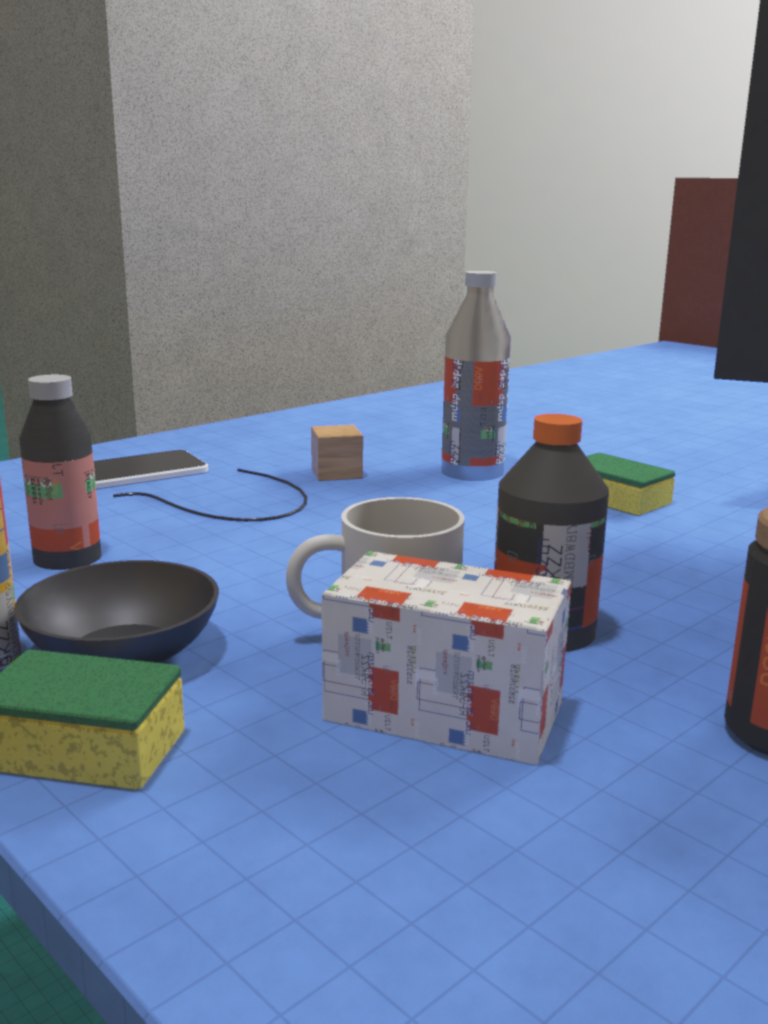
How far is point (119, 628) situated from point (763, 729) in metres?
0.39

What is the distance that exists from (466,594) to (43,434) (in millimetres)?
365

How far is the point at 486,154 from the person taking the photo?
306.5 cm

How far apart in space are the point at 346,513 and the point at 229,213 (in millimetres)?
1099

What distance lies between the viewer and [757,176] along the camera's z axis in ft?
2.56

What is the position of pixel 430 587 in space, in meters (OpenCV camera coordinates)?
(0.025, 0.041, 0.518)

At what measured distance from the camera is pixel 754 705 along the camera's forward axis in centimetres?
49.9

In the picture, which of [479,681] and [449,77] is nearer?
[479,681]

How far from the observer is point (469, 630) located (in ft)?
1.59

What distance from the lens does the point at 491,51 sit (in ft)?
9.74

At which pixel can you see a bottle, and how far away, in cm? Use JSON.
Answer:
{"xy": [59, 478], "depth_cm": 71.3}

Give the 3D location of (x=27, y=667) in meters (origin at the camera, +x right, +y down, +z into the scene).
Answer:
(-0.187, 0.081, 0.505)

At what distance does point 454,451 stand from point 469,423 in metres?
0.03

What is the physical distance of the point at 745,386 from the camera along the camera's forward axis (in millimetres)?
1452

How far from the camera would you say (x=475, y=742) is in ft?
1.65

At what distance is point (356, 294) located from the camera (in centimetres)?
180.7

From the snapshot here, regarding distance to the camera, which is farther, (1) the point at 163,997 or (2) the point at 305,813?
(2) the point at 305,813

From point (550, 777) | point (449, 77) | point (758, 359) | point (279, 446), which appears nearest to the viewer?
point (550, 777)
